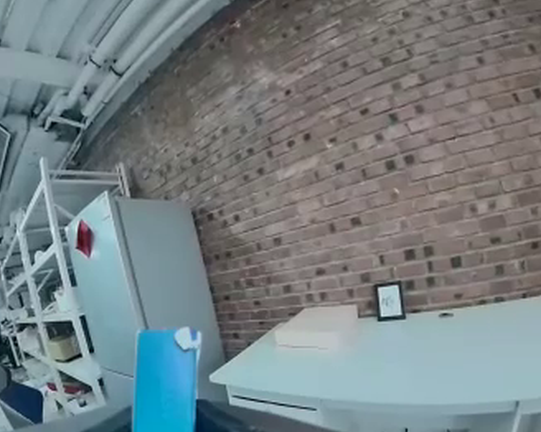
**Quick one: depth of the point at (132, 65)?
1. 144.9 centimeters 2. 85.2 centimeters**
1

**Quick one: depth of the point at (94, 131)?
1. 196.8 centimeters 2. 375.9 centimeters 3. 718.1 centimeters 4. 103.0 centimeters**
1

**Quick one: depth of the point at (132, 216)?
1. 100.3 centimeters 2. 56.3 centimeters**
1

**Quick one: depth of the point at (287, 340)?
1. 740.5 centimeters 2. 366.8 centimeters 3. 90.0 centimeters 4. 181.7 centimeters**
3

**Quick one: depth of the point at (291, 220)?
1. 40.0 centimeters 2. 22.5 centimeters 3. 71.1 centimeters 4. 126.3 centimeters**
4

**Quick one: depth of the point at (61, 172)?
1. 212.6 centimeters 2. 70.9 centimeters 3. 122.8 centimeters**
3

